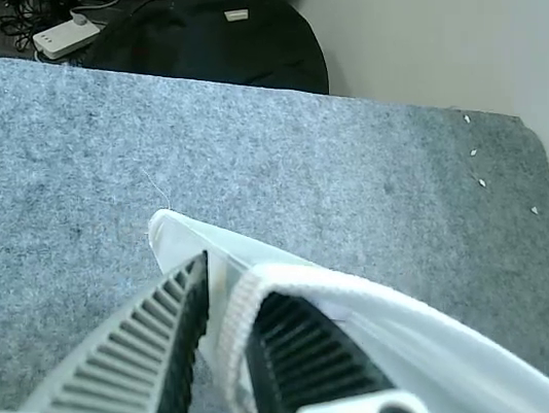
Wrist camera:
1. Is the separation between the surface at 200,181 and the camera under 80 centimeters? Write 1 for yes and 0 for no.
1
2. please estimate depth for the power strip located at 66,35
145.2 centimeters.
3. Does the camera see the surface at 203,200 from a shorter distance than the black bag located at 213,42? Write 1 for yes and 0 for no.
1
